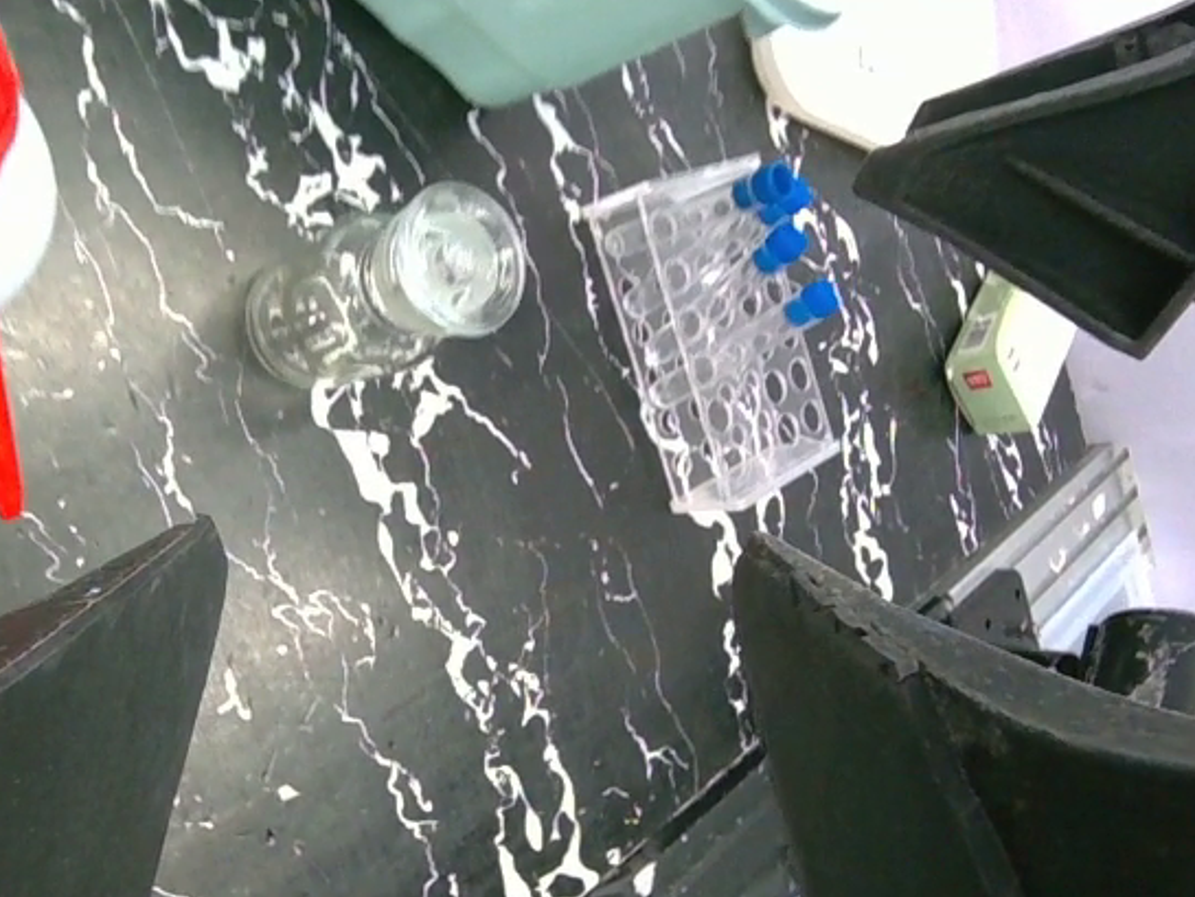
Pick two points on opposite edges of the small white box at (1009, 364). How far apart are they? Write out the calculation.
Real size ~ 6.4 cm
Opposite edges: (957, 338), (1053, 387)
Apparent size = sqrt((1053 - 957)**2 + (387 - 338)**2) = 108 px
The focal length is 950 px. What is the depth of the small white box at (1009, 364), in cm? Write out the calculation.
Depth = focal length * real size / apparent size = 950 * 6.4 / 108 = 56.3 cm
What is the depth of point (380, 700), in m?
0.310
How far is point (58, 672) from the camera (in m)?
0.093
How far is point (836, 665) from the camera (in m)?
0.104
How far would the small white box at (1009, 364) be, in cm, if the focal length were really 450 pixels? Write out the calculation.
Depth = focal length * real size / apparent size = 450 * 6.4 / 108 = 26.7 cm
